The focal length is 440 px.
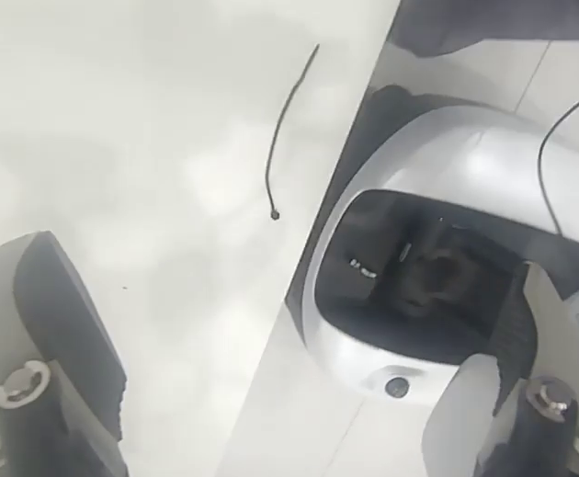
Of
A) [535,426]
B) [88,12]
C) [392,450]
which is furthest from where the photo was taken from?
[392,450]

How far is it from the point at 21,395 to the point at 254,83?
0.183 m

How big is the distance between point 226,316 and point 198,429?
0.101 meters

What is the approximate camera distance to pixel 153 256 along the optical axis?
250 millimetres

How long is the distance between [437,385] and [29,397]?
2.995 ft

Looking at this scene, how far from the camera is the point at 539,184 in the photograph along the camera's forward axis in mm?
720

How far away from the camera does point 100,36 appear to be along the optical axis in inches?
7.71

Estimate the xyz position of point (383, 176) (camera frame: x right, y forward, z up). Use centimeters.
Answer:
(15.1, 70.2, 9.8)

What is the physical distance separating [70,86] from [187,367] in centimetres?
18.1

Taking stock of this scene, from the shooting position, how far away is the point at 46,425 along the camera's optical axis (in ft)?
0.243

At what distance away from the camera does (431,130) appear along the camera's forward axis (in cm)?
69.3

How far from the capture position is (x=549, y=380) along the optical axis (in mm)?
83

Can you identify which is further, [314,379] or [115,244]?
[314,379]

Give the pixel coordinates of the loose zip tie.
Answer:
[278,129]

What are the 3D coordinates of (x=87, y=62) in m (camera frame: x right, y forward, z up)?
(-0.091, 0.199, 0.079)

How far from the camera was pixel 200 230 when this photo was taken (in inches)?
9.86

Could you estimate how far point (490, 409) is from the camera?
37.8 centimetres

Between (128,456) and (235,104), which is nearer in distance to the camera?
(235,104)
